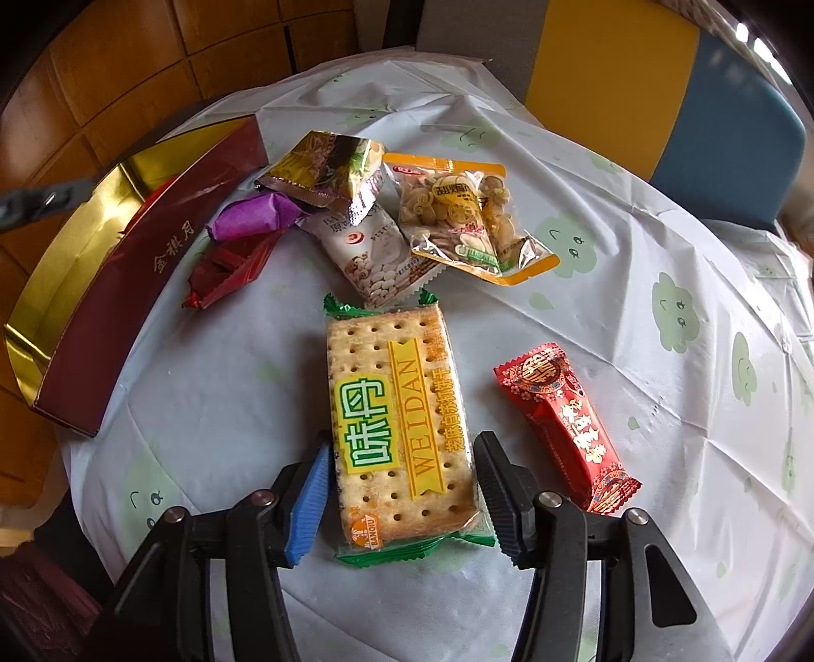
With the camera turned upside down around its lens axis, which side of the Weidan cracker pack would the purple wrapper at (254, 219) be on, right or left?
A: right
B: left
A
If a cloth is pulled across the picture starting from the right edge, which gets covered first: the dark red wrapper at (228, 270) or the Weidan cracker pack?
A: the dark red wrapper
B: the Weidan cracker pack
B
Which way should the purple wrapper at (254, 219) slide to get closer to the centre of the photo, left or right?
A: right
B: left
A
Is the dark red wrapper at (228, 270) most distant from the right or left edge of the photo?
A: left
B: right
B
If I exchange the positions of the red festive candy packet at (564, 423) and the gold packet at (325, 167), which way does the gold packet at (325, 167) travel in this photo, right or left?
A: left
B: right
B
